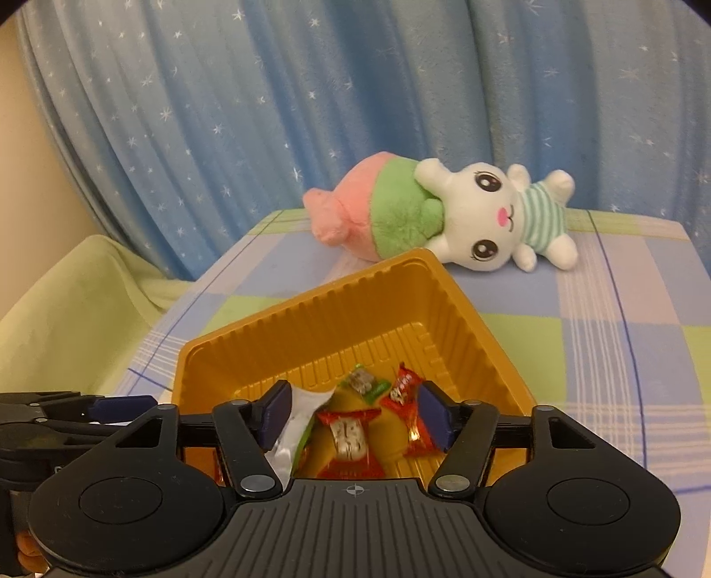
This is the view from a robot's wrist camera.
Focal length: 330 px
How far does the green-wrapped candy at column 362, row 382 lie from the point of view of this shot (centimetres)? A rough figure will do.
28 cm
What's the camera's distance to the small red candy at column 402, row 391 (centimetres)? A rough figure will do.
26 cm
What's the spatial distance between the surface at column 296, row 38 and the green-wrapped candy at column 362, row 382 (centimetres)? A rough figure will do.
57 cm
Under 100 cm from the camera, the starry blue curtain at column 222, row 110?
yes
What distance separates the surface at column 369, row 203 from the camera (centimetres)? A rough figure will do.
36 cm
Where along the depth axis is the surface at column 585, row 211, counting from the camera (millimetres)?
401 mm
